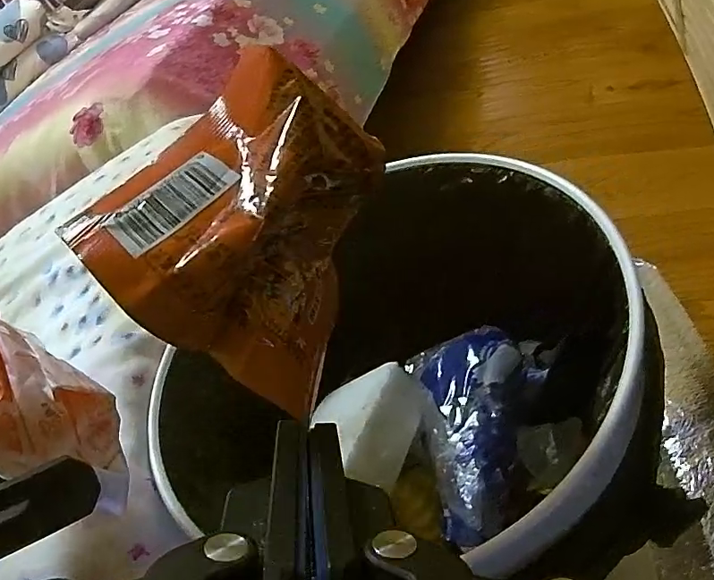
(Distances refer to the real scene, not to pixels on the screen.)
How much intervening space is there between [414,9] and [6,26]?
134.8 cm

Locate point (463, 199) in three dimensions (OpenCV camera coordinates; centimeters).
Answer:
(5.0, -4.2, 25.4)

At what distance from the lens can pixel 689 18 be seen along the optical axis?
2.687 feet

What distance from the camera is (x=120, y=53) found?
77.2cm

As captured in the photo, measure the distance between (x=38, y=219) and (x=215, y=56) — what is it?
0.418 meters

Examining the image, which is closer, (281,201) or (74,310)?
(281,201)

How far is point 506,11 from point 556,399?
58.98 inches

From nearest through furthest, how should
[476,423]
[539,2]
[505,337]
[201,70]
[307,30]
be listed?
[476,423]
[505,337]
[201,70]
[307,30]
[539,2]

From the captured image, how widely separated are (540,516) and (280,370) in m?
0.078

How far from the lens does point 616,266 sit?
177mm

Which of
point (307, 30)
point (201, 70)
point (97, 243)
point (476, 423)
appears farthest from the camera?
point (307, 30)

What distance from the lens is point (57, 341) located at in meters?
0.268

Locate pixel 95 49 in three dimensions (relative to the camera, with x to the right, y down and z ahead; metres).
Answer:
(-0.629, -0.599, 1.157)

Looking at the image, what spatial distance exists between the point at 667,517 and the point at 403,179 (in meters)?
0.194

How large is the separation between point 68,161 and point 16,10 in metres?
1.328

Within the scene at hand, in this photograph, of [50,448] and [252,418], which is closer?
[50,448]

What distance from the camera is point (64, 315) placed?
28.6cm

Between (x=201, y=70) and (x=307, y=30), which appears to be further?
(x=307, y=30)

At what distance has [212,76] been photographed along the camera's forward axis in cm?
72.8

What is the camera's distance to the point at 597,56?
1.097 m

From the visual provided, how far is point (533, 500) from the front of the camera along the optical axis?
0.718ft

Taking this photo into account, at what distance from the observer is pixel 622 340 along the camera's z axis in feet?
0.544

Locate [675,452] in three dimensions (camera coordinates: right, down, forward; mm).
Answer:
(227, 112, 332)
